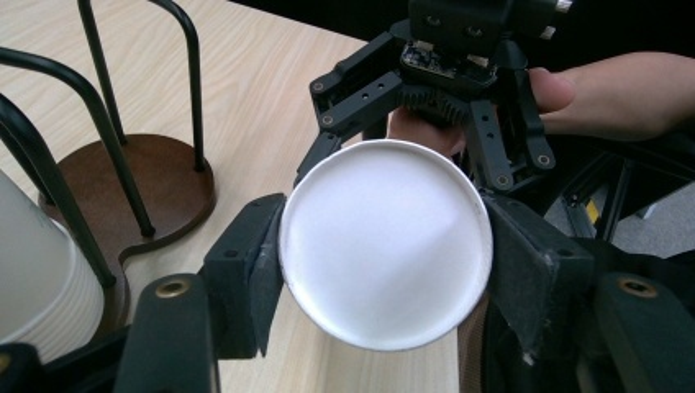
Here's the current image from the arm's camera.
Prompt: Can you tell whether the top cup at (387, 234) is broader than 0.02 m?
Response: yes

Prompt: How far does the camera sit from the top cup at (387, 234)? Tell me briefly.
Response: Roughly 0.087 m from the viewpoint.

